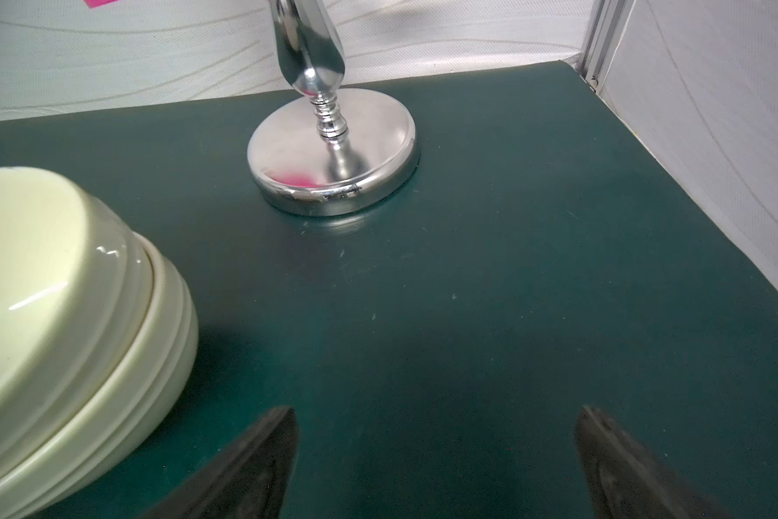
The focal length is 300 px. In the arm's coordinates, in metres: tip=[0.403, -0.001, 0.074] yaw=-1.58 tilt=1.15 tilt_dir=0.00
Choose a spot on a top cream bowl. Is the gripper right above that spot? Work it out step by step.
Top cream bowl: pixel (73, 260)
Going straight down, the gripper lands at: (428, 459)
Gap right in the picture ≈ -0.118 m
Gap up in the picture ≈ 0.039 m
Picture right, in the arm's axes = (cos(yaw), sin(yaw)) = (cos(-1.58), sin(-1.58)) = (-0.009, -1.000)
Picture up, in the arm's axes = (-sin(yaw), cos(yaw)) = (1.000, -0.009)
Move = gap right × picture right + gap up × picture up = -0.118 × (-0.009, -1.000) + 0.039 × (1.000, -0.009) = (0.040, 0.118) m
Goal = tip + move = (0.403, -0.001) + (0.040, 0.118) = (0.443, 0.117) m
Length of the move = √(0.040² + 0.118²) = 0.125 m
Lined up (within 0.02 m)? 0.125 ≥ 0.02, so no
